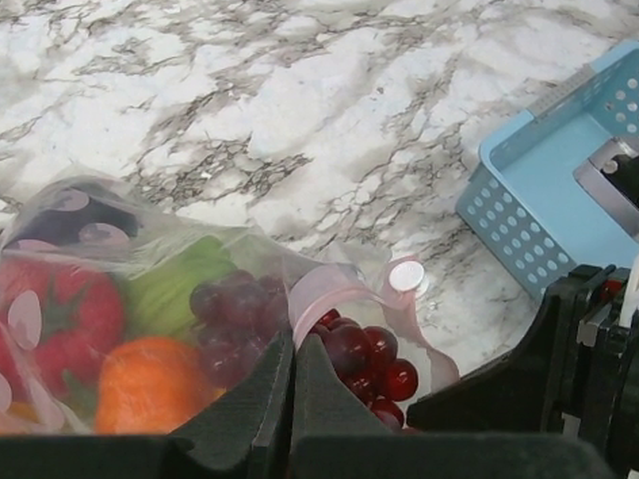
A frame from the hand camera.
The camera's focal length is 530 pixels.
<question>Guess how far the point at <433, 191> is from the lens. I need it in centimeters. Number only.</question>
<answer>47.4</answer>
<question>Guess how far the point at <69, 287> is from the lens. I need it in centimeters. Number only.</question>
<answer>26.7</answer>
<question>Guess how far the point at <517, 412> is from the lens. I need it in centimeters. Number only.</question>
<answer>23.8</answer>
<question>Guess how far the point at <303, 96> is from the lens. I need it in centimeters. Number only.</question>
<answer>49.6</answer>
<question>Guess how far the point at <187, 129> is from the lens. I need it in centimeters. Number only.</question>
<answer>46.6</answer>
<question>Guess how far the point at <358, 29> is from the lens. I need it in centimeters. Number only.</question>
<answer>53.7</answer>
